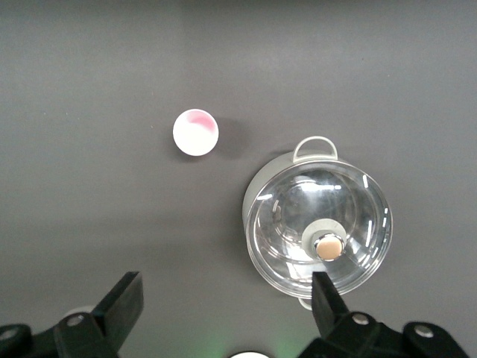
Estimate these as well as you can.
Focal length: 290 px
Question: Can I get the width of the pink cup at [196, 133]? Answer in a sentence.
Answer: Measured across, the pink cup at [196, 133] comes to 8.0 cm.

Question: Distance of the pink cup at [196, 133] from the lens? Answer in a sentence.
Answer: The distance between the lens and the pink cup at [196, 133] is 53.3 cm.

